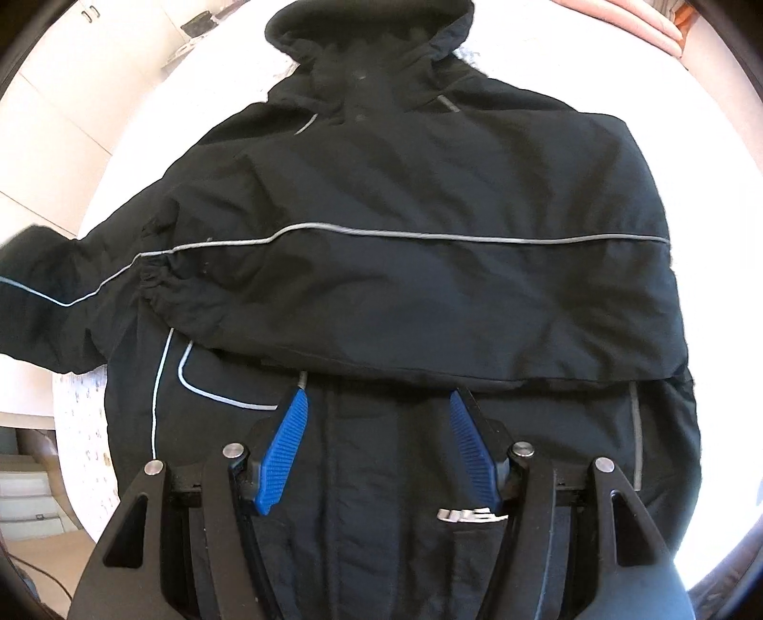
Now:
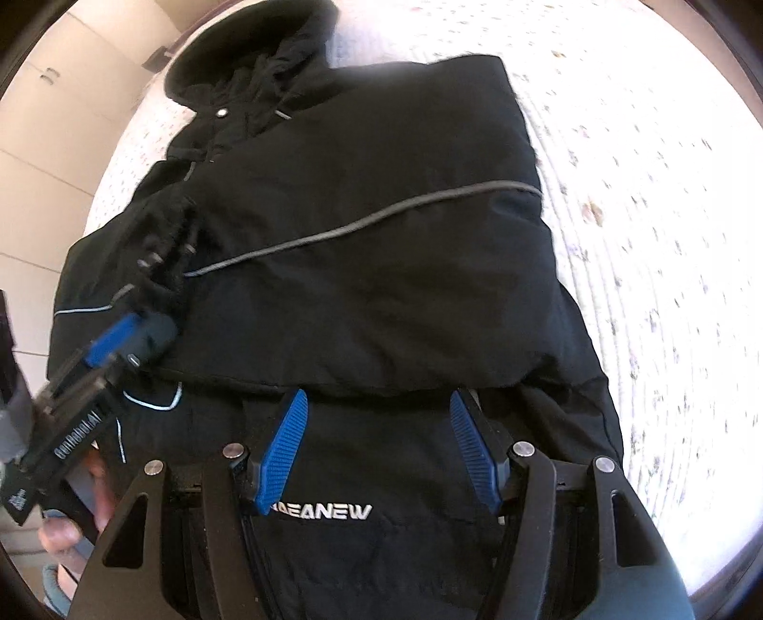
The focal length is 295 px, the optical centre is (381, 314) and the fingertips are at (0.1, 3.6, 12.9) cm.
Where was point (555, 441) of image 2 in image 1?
[678, 425]
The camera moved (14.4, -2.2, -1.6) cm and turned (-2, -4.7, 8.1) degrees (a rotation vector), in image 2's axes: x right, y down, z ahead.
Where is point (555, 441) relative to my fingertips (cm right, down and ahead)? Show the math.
In image 1: (678, 425)
Lens distortion: too large to triangulate
Estimated depth: about 12.5 cm
Right of the camera: about 9.2 cm
Down from the camera: about 6.7 cm
Offset = (right, down, depth) - fingertips = (9.2, 6.7, 12.5) - (0.1, 3.6, 12.9) = (9.1, 3.1, -0.4) cm
Is that point where the fingertips would close? no
